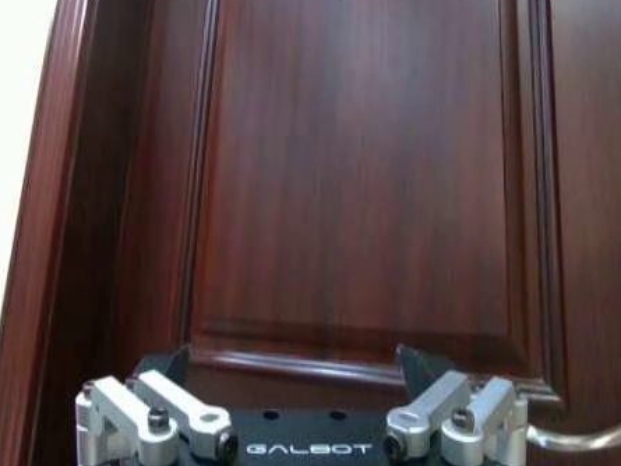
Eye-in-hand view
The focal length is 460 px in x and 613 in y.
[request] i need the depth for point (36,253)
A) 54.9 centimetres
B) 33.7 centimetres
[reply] A
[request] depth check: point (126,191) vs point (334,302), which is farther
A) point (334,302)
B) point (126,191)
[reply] B
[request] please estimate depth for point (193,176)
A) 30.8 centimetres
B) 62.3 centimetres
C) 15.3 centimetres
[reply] B
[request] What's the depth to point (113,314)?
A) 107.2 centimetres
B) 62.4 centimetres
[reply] B
